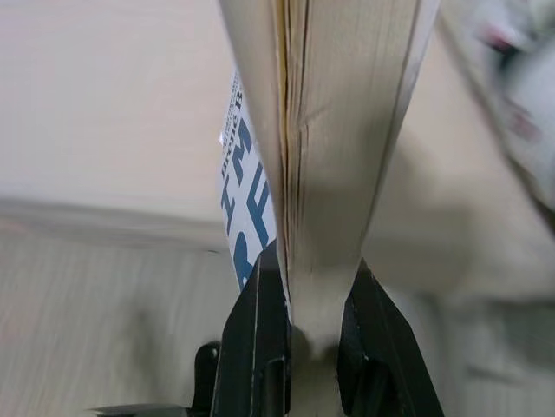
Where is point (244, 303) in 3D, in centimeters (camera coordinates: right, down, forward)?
(-0.7, 2.1, 7.2)

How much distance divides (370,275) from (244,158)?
121 millimetres

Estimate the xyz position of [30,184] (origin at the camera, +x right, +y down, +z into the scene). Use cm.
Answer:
(-21.2, -1.5, 29.9)

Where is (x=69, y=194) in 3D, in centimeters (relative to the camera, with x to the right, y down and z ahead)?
(-17.0, -0.6, 28.5)

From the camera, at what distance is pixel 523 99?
18.3 cm

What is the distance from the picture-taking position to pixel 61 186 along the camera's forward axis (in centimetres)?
28.8

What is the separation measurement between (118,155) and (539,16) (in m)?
0.278

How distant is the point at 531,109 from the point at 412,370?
182 millimetres

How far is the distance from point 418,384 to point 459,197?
0.166 metres

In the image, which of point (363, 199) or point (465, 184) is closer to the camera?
point (363, 199)

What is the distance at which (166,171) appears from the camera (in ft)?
0.851

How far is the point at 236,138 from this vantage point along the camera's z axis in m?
0.201

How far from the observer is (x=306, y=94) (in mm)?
55

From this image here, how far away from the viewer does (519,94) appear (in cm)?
18.2

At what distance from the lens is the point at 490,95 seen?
0.195m

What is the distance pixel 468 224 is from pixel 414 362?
0.163 meters

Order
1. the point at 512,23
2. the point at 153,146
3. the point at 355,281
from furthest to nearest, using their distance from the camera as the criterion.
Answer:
1. the point at 153,146
2. the point at 512,23
3. the point at 355,281

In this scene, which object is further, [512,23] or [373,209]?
[512,23]

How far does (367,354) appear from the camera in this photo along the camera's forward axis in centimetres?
6.3

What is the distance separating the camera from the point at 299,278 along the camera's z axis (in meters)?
0.066

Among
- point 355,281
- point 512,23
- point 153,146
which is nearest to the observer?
point 355,281

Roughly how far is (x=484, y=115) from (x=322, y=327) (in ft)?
0.604

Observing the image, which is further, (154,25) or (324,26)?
(154,25)
